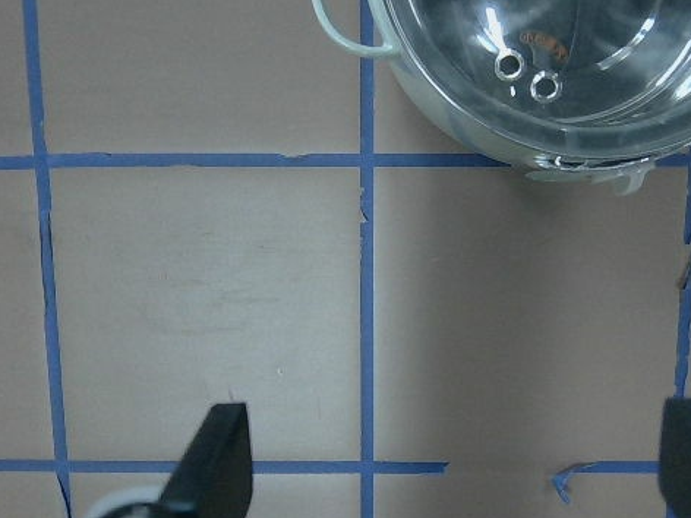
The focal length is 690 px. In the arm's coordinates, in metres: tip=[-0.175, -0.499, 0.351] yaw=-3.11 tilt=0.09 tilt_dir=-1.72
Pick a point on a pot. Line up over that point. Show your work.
Pot: at (480, 125)
Where the gripper would land: (423, 252)
Gap right in the picture ≈ 0.029 m
Gap up in the picture ≈ 0.082 m
Picture right, in the arm's axes = (cos(yaw), sin(yaw)) = (cos(-3.11), sin(-3.11)) = (-1.000, -0.032)
Picture up, in the arm's axes = (-sin(yaw), cos(yaw)) = (0.032, -1.000)
Move = gap right × picture right + gap up × picture up = 0.029 × (-1.000, -0.032) + 0.082 × (0.032, -1.000) = (-0.026, -0.083) m
Goal = tip + move = (-0.175, -0.499) + (-0.026, -0.083) = (-0.201, -0.582) m
Distance to move = √((-0.026)² + (-0.083)²) = 0.087 m
Lined up already (within 0.02 m)? 0.087 ≥ 0.02, so no
